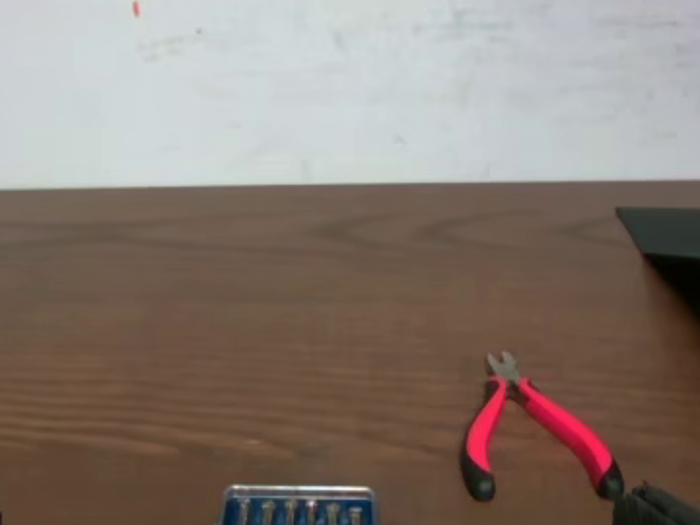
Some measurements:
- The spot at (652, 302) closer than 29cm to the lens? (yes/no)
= No
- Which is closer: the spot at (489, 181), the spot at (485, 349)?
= spot at (485, 349)
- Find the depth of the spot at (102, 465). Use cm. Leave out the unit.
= 31.4
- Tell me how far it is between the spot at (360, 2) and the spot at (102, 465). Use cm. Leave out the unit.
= 41.9
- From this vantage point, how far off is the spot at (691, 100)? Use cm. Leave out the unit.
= 57.4
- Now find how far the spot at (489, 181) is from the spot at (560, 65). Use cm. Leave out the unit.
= 11.8
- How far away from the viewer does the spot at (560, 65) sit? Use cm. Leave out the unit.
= 56.4
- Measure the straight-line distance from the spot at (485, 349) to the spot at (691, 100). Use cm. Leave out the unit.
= 33.9
